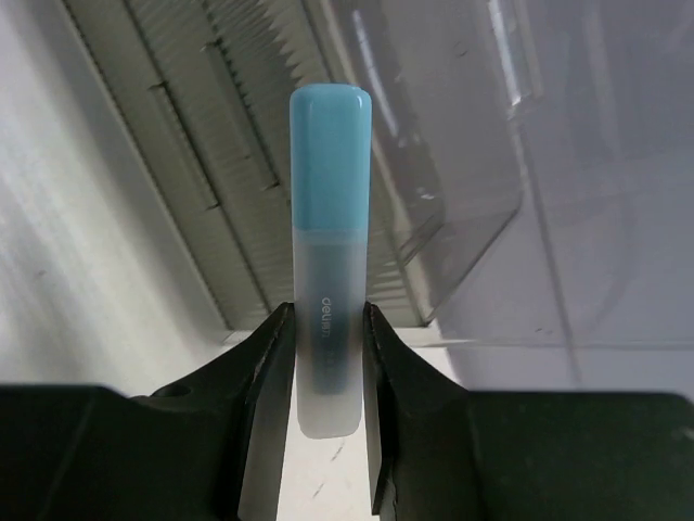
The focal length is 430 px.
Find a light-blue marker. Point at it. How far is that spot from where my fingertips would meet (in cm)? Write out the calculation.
Where the fingertips would meet: at (329, 314), depth: about 14.9 cm
Light-blue marker: at (329, 113), depth: about 11.7 cm
Forward = object depth - fingertip depth = 11.7 - 14.9 = -3.2 cm
Right of the fingertips: about 0.1 cm
Down from the fingertips: about -5.9 cm
Distance = sqrt(forward^2 + right^2 + down^2) = sqrt((-3.2)^2 + 0.1^2 + (-5.9)^2) = 6.7 cm
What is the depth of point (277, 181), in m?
0.212
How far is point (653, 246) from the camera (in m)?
0.386
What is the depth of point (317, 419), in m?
0.146
